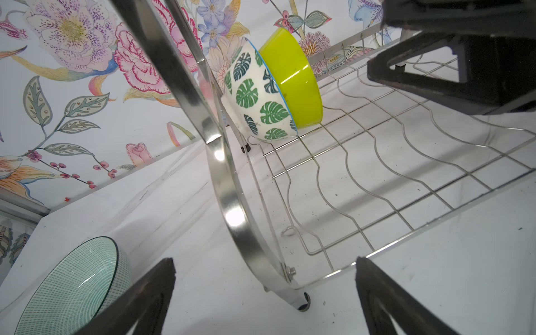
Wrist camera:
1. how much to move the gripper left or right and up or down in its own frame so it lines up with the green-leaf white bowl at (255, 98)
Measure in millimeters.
8 mm left; 58 mm up
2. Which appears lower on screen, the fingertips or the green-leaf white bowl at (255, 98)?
The fingertips
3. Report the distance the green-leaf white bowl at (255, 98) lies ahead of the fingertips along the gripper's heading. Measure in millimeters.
Approx. 127 mm
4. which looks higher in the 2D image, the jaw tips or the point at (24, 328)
The jaw tips
